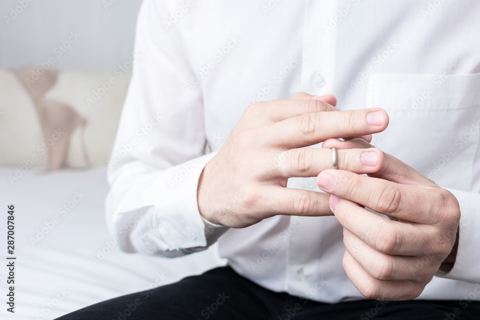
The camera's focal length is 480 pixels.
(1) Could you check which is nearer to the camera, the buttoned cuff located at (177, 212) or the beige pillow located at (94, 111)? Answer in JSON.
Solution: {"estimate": "buttoned cuff"}
